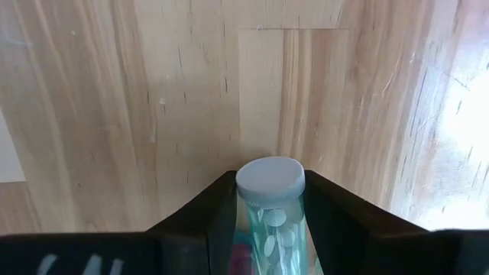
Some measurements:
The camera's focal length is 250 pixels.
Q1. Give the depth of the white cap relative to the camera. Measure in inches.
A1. 3.8

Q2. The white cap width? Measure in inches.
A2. 1.0

